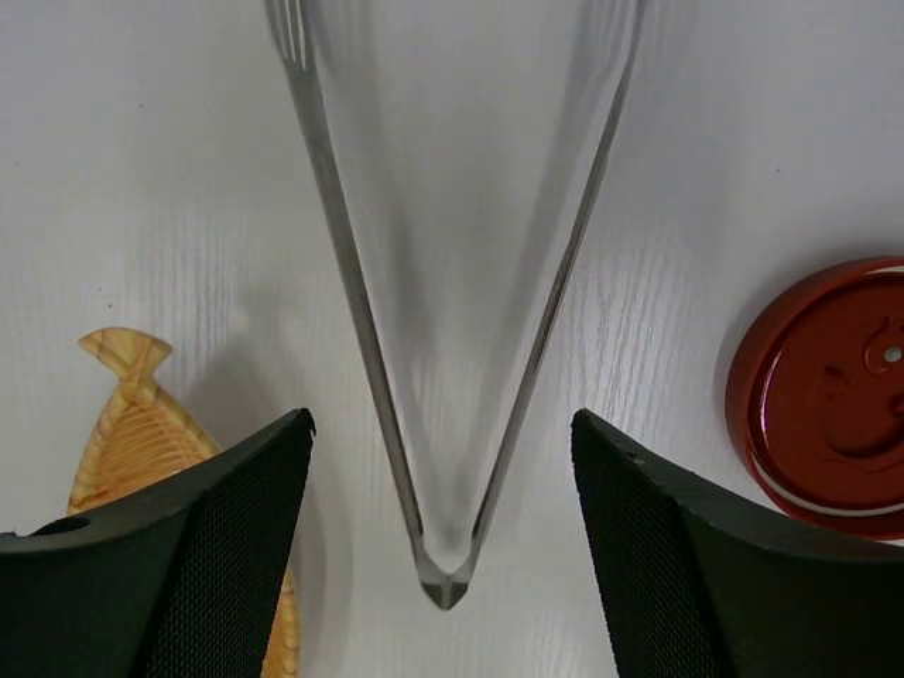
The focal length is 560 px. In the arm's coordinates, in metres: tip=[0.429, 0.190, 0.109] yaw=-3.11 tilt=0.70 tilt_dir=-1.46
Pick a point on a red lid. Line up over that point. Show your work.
Red lid: pixel (814, 396)
Where the gripper would land: (454, 354)
Error right in the image ≈ 0.149 m
Error up in the image ≈ -0.013 m
Image right, in the arm's axes = (cos(yaw), sin(yaw)) = (cos(-3.11), sin(-3.11)) = (-1.000, -0.032)
Image up, in the arm's axes = (-sin(yaw), cos(yaw)) = (0.032, -1.000)
Move = error right × image right + error up × image up = 0.149 × (-1.000, -0.032) + (-0.013) × (0.032, -1.000) = (-0.149, 0.008) m
New position = tip + move = (0.429, 0.190) + (-0.149, 0.008) = (0.280, 0.198) m
Length of the move = √((-0.149)² + 0.008²) = 0.149 m
Lined up already (within 0.02 m)? 0.149 ≥ 0.02, so no
